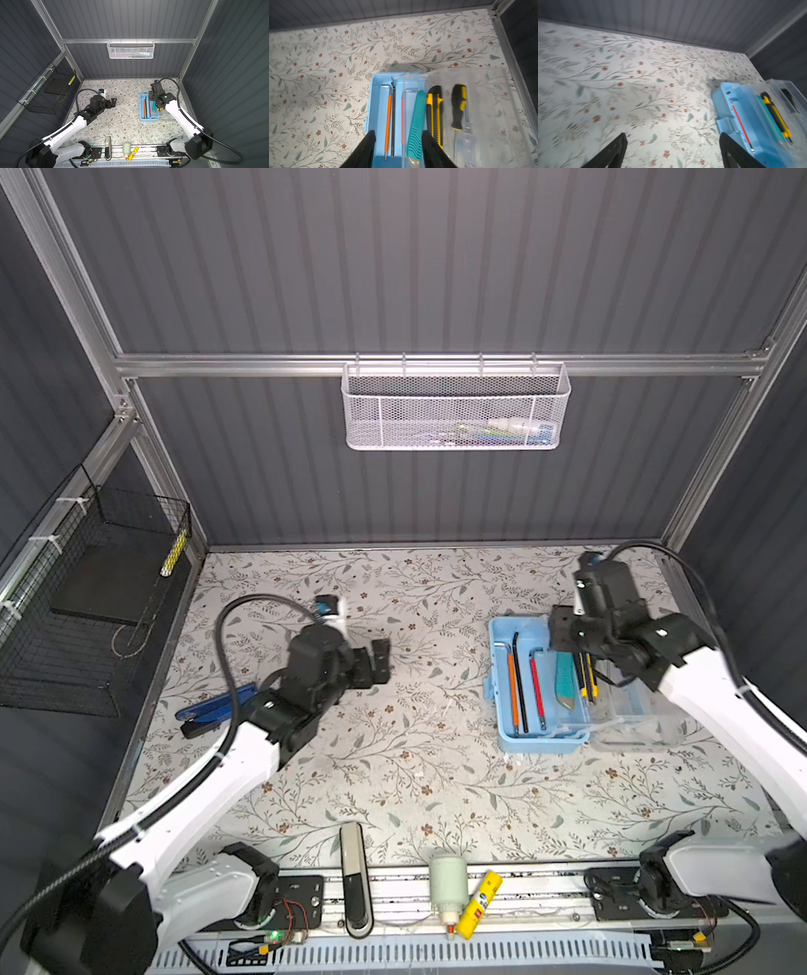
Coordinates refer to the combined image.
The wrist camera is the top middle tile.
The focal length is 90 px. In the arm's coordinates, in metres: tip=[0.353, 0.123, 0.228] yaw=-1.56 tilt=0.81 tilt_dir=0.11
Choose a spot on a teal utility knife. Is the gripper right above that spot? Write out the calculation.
Teal utility knife: at (416, 126)
Going straight down, the gripper lands at: (405, 122)
Error right in the picture ≈ 0.030 m
Error up in the picture ≈ -0.002 m
Picture right, in the arm's axes = (cos(yaw), sin(yaw)) = (cos(-1.56), sin(-1.56)) = (0.011, -1.000)
Picture up, in the arm's axes = (-sin(yaw), cos(yaw)) = (1.000, 0.011)
Move = error right · picture right + error up · picture up = 0.030 · (0.011, -1.000) + (-0.002) · (1.000, 0.011) = (-0.002, -0.030) m
Goal = tip + move = (0.353, 0.123) + (-0.002, -0.030) = (0.351, 0.093) m
Length of the move = √((-0.002)² + (-0.030)²) = 0.030 m
Lined up (within 0.02 m)? 0.030 ≥ 0.02, so no
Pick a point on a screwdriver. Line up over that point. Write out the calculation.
Screwdriver: at (458, 106)
Going straight down, the gripper lands at: (405, 122)
Error right in the picture ≈ 0.106 m
Error up in the picture ≈ 0.034 m
Picture right, in the arm's axes = (cos(yaw), sin(yaw)) = (cos(-1.56), sin(-1.56)) = (0.011, -1.000)
Picture up, in the arm's axes = (-sin(yaw), cos(yaw)) = (1.000, 0.011)
Move = error right · picture right + error up · picture up = 0.106 · (0.011, -1.000) + 0.034 · (1.000, 0.011) = (0.035, -0.106) m
Goal = tip + move = (0.353, 0.123) + (0.035, -0.106) = (0.388, 0.017) m
Length of the move = √(0.035² + (-0.106)²) = 0.112 m
Lined up to begin with (within 0.02 m)? 0.112 ≥ 0.02, so no
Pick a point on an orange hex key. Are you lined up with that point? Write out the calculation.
Orange hex key: at (388, 123)
Going straight down, the gripper lands at: (405, 122)
Error right in the picture ≈ -0.053 m
Error up in the picture ≈ -0.001 m
Picture right, in the arm's axes = (cos(yaw), sin(yaw)) = (cos(-1.56), sin(-1.56)) = (0.011, -1.000)
Picture up, in the arm's axes = (-sin(yaw), cos(yaw)) = (1.000, 0.011)
Move = error right · picture right + error up · picture up = -0.053 · (0.011, -1.000) + (-0.001) · (1.000, 0.011) = (-0.002, 0.053) m
Goal = tip + move = (0.353, 0.123) + (-0.002, 0.053) = (0.351, 0.176) m
Length of the move = √((-0.002)² + 0.053²) = 0.053 m
Lined up (within 0.02 m)? 0.053 ≥ 0.02, so no
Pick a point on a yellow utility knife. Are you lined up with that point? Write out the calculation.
Yellow utility knife: at (434, 116)
Going straight down, the gripper lands at: (405, 122)
Error right in the picture ≈ 0.071 m
Error up in the picture ≈ 0.017 m
Picture right, in the arm's axes = (cos(yaw), sin(yaw)) = (cos(-1.56), sin(-1.56)) = (0.011, -1.000)
Picture up, in the arm's axes = (-sin(yaw), cos(yaw)) = (1.000, 0.011)
Move = error right · picture right + error up · picture up = 0.071 · (0.011, -1.000) + 0.017 · (1.000, 0.011) = (0.018, -0.071) m
Goal = tip + move = (0.353, 0.123) + (0.018, -0.071) = (0.371, 0.052) m
Length of the move = √(0.018² + (-0.071)²) = 0.073 m
Lined up (within 0.02 m)? 0.073 ≥ 0.02, so no
